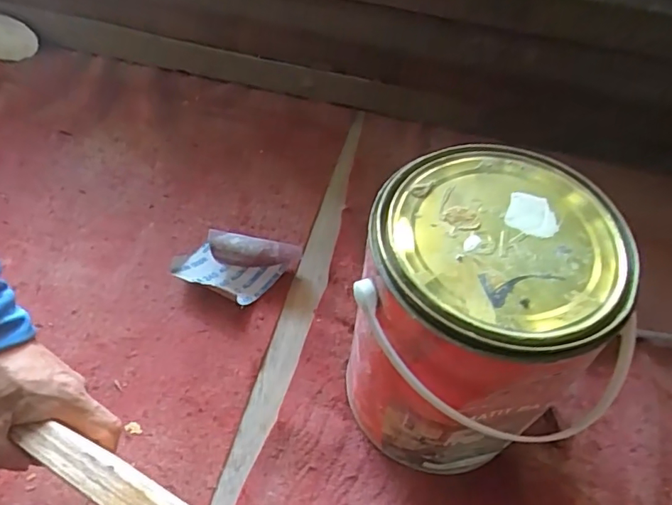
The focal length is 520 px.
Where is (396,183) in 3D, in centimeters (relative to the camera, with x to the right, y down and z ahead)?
(4.3, -4.9, 37.2)

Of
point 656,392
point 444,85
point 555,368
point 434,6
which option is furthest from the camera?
point 444,85

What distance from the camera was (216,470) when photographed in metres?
0.478

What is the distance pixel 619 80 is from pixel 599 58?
52mm

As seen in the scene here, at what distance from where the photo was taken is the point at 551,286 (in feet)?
1.080

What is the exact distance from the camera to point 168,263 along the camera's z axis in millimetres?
602

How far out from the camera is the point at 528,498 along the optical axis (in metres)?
0.480

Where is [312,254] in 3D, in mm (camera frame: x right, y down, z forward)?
(-28, 3, 629)

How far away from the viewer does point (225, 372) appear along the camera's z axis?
535 mm

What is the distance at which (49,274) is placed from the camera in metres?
0.595

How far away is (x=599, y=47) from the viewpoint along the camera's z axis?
63.5cm

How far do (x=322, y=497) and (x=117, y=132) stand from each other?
55.6 centimetres

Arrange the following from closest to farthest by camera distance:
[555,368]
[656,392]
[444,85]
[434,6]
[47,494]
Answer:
[555,368] → [47,494] → [656,392] → [434,6] → [444,85]

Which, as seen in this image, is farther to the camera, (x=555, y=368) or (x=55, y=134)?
(x=55, y=134)

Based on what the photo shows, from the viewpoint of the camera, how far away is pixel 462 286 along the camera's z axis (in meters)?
0.323

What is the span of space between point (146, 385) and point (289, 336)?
15.1 centimetres

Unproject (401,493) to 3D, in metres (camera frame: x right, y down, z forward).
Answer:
(0.060, 0.220, 0.478)

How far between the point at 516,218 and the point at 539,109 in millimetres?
448

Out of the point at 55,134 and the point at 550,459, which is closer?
the point at 550,459

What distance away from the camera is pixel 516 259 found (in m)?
0.341

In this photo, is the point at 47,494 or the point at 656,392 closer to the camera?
the point at 47,494

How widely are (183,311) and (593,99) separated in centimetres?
60.0

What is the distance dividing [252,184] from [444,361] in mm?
438
